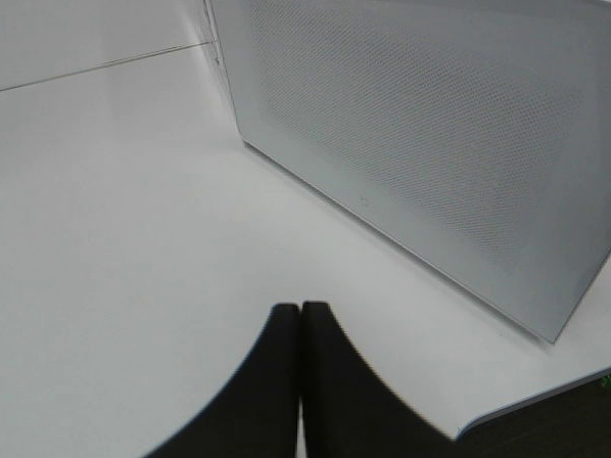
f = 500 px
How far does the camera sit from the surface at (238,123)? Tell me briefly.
The surface at (238,123) sits about 20.4 inches away.
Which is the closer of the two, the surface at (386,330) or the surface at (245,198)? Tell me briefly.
Pretty sure it's the surface at (386,330).
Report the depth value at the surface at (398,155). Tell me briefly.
Approximately 13.9 inches.
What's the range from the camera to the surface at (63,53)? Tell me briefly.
Somewhere near 25.1 inches.
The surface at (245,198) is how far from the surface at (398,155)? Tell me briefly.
The distance is about 7.1 inches.
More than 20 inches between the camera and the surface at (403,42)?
No
